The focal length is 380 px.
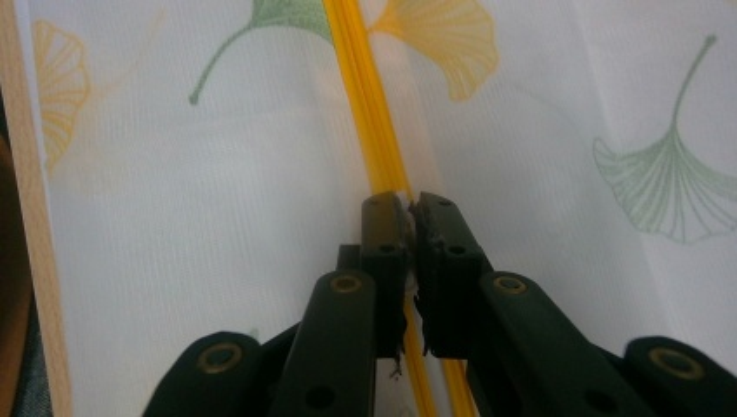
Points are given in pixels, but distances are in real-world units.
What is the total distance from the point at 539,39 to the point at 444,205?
0.082 metres

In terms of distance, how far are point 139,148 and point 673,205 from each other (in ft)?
0.579

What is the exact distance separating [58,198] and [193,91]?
0.053 m

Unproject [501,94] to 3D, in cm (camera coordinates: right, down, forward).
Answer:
(4.6, -3.9, 13.0)

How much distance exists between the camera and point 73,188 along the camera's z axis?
11.6 centimetres

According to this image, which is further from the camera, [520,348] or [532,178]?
[532,178]

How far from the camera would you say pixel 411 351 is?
9.7 cm

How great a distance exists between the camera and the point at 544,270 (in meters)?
0.125

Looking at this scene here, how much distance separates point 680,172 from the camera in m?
0.128

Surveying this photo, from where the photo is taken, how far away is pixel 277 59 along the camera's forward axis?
126 millimetres

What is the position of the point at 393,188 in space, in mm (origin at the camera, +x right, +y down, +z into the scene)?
(7, -6, 108)

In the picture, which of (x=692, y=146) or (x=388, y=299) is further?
(x=692, y=146)

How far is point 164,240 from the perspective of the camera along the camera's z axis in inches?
4.62

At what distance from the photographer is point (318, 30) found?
11.3 centimetres

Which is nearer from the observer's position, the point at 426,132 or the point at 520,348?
the point at 520,348

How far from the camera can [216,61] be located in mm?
123

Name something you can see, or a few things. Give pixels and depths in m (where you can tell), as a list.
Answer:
- mesh [218, 198]
- orange zipper [364, 96]: 0.110 m

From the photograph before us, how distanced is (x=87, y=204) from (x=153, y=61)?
0.162 ft
